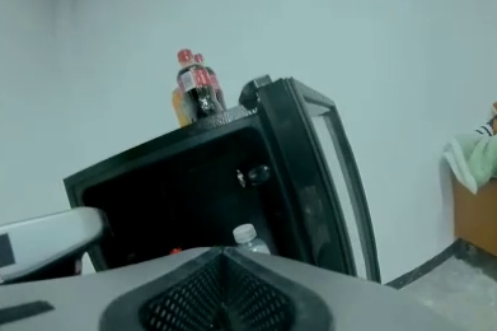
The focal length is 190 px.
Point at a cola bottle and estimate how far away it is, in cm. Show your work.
Location: (193, 77)
Opposite edges: (180, 89), (208, 77)
Size in the image = √((208 − 180)² + (89 − 77)²) = 30 px
Physical size ≈ 5.4 cm
Depth = focal length × physical size ÷ size in the image = 190 × 5.4 ÷ 30 = 34.2 cm
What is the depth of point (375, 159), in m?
0.747
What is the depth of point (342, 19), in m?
0.738
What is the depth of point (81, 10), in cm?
95.7
